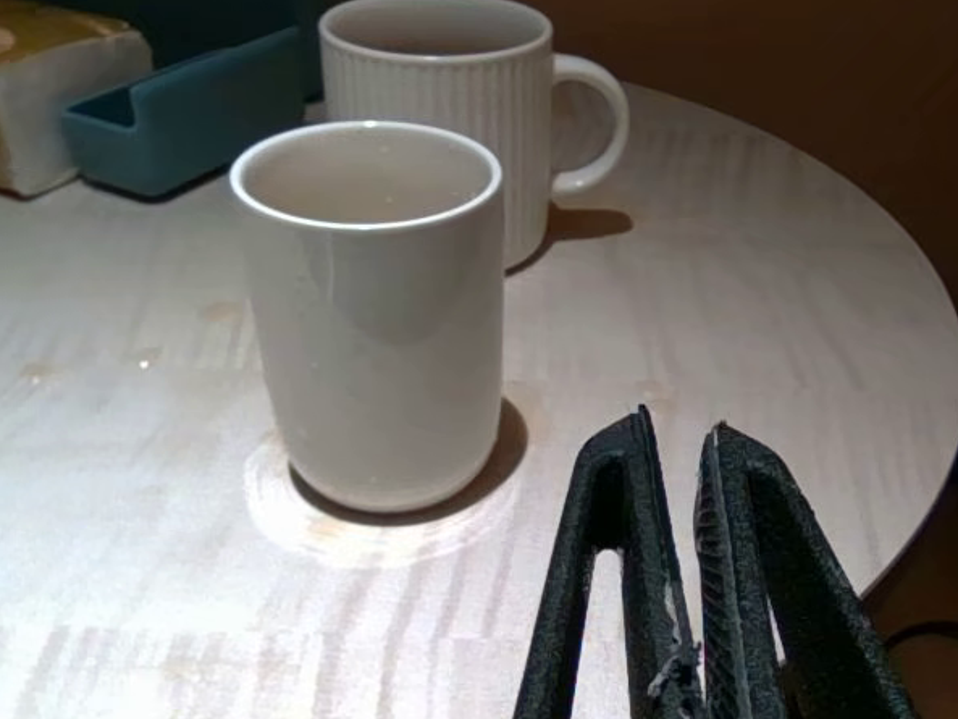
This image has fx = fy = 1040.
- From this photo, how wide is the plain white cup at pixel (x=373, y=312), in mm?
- I'd say 67 mm.
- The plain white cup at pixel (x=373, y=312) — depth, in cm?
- It's 26.6 cm away.
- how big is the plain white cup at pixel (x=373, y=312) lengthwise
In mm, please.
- I'd put the plain white cup at pixel (x=373, y=312) at 115 mm.
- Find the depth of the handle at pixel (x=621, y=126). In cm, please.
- I'd say 45.2 cm.
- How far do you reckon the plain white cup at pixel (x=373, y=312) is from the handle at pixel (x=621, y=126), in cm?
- Around 22.7 cm.
